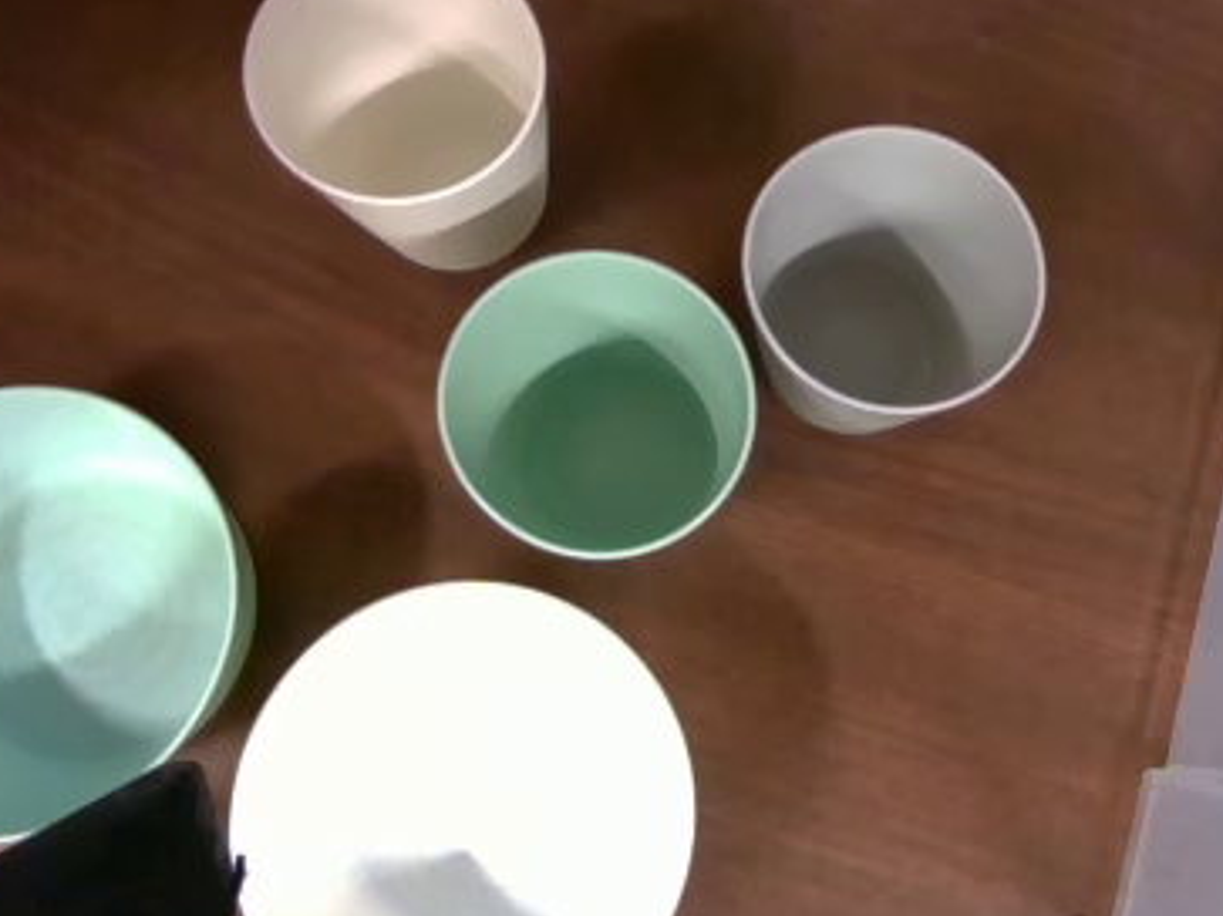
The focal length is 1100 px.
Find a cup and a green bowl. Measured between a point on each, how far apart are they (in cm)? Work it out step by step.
Cup: at (395, 62), depth ~ 32.9 cm
Green bowl: at (11, 601), depth ~ 33.1 cm
Offset in the image plane ~ 20.2 cm
Depth offset = 33.1 - 32.9 = 0.2 cm
Total distance = sqrt(offset in the image plane**2 + depth offset**2) = sqrt(20.2**2 + 0.2**2) = 20.2 cm
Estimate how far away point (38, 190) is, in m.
0.360
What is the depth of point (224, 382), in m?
0.350
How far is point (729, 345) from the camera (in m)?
0.278
